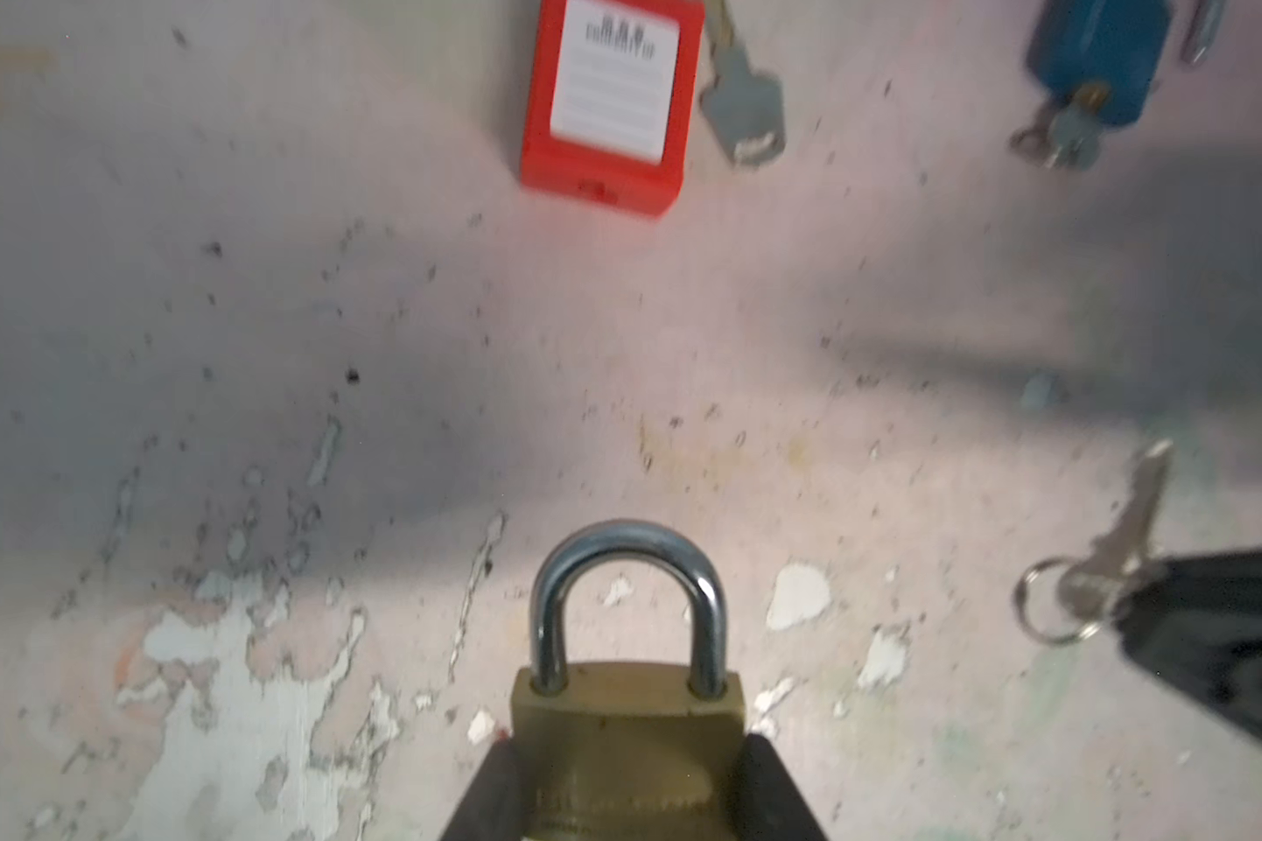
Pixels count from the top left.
**The brass padlock located at (627, 733) won't move. To reach it, does the blue padlock located at (1094, 59) go up or down in the image?**
down

**Which direction, right or left, would a robot push the brass padlock located at (627, 733) to get it to the blue padlock located at (1094, 59)?**
right

**Which is it for the brass padlock located at (627, 733) to reach the white paper label: farther from the camera, or closer to it?**
farther

**What horizontal direction, left or right, takes the blue padlock located at (1094, 59) to the white paper label in this picture?**
left

**hey, in this photo is the silver key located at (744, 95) on the left or right side of the blue padlock located at (1094, 59)?**
left

